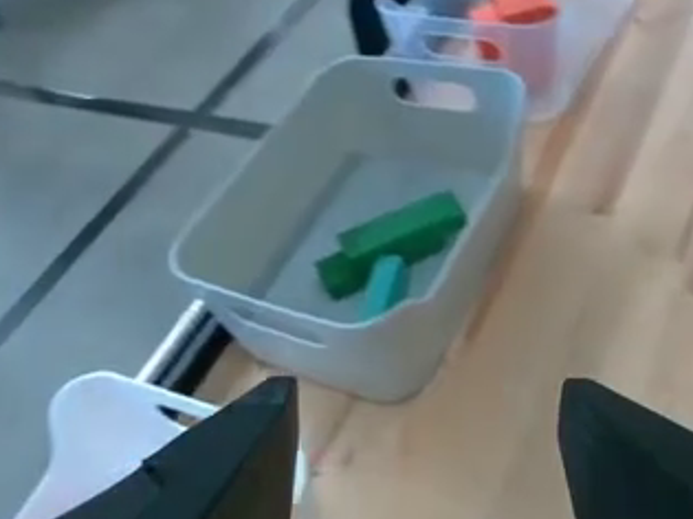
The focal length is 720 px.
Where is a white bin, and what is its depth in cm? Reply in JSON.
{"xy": [364, 150], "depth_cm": 50.0}
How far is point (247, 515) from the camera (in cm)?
7.4
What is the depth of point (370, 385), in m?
0.37
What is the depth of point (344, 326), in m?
0.32
